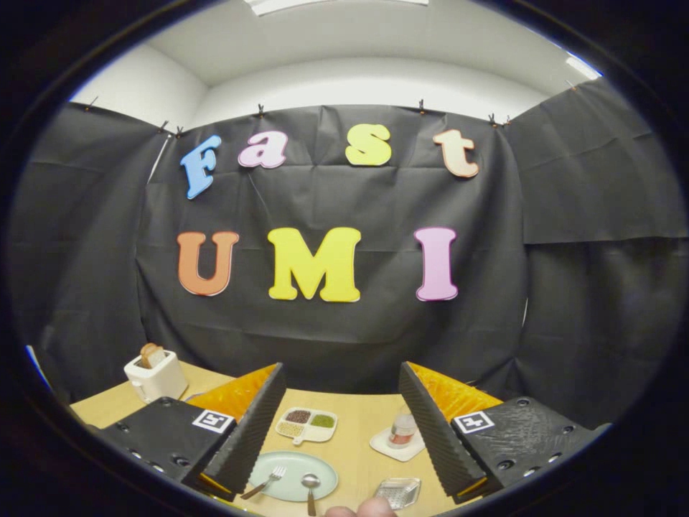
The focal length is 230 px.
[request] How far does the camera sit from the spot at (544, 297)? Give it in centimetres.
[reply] 60.0
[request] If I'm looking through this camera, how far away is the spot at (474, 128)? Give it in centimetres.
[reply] 75.0
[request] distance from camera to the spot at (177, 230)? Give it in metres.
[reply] 0.800
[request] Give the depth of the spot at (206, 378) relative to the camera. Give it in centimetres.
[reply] 62.9
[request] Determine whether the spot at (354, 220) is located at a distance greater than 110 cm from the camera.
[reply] nope
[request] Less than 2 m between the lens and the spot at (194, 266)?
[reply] yep
